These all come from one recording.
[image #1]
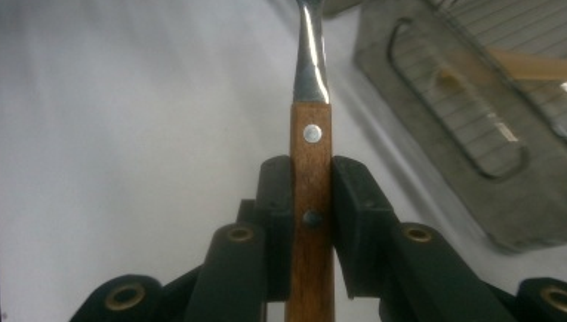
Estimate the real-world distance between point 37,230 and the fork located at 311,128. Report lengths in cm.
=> about 17.7 centimeters
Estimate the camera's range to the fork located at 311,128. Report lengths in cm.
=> about 9.7 centimeters
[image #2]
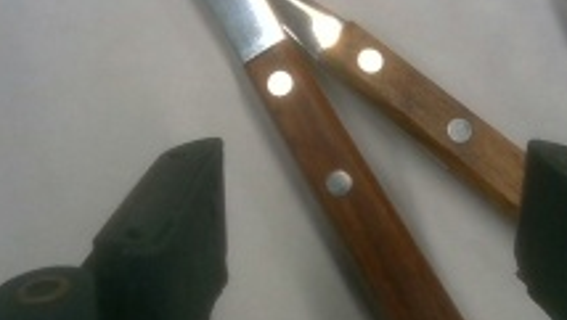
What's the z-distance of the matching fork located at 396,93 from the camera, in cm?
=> about 13.6 centimeters
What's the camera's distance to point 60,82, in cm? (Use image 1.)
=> about 22.2 centimeters
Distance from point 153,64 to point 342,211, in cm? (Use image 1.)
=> about 19.3 centimeters
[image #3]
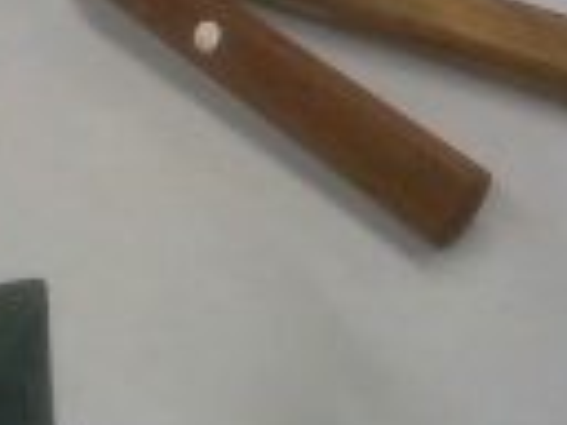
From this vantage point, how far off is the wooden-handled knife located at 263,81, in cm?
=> about 18.6 centimeters
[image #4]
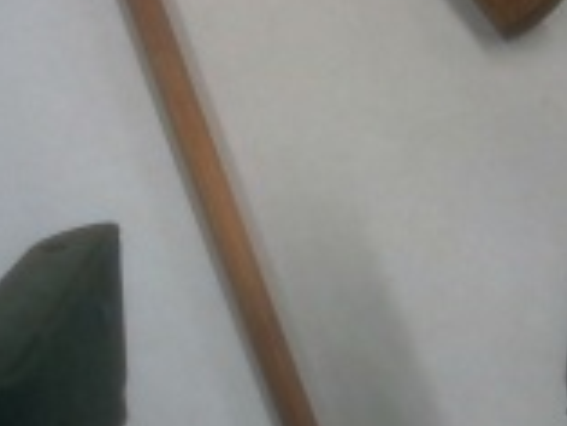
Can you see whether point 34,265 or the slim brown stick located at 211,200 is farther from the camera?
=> the slim brown stick located at 211,200
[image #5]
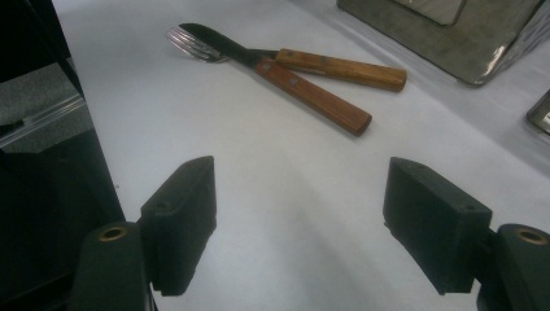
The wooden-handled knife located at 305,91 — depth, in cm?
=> about 19.8 centimeters
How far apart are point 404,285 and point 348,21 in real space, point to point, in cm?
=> about 21.9 centimeters
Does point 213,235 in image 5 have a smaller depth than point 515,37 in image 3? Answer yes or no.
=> yes
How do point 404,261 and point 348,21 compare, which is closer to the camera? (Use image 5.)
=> point 404,261
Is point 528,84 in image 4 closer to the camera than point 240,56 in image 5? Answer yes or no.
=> yes
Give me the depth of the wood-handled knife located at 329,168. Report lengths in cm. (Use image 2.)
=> about 13.1 centimeters
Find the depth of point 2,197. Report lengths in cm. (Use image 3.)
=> about 19.1 centimeters
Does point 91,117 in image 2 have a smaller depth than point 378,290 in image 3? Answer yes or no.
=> yes
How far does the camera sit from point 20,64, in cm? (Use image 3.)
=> about 20.7 centimeters
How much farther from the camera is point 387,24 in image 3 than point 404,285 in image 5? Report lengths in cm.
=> 5.5 centimeters
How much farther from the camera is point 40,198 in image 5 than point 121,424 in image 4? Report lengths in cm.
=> 12.9 centimeters
